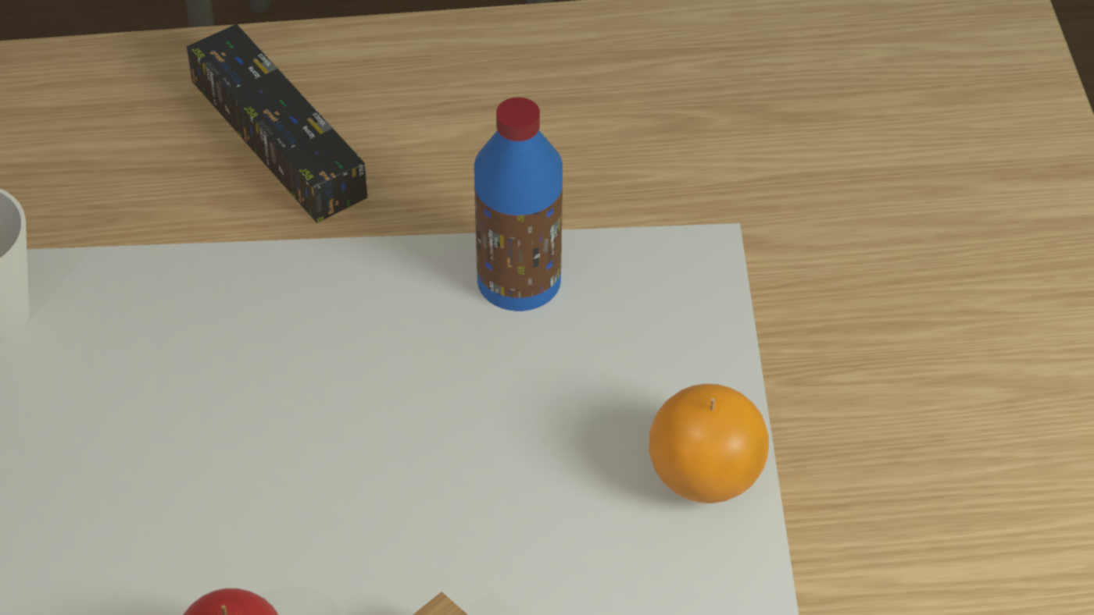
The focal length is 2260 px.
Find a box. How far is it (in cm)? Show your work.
Position in the image: (277, 123)
Edges: (249, 146), (305, 97)
Apparent span = √((305 − 249)² + (146 − 97)²) = 74 px
Physical span ≈ 5.8 cm
Depth = focal length × physical span ÷ apparent span = 2260 × 5.8 ÷ 74 = 177.1 cm
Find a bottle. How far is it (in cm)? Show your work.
Position in the image: (518, 211)
Edges: (475, 204), (562, 204)
Apparent span = 562 − 475 = 87 px
Physical span ≈ 6.1 cm
Depth = focal length × physical span ÷ apparent span = 2260 × 6.1 ÷ 87 = 158.5 cm
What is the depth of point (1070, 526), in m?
1.53
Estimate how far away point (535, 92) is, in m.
1.80
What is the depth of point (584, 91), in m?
1.80
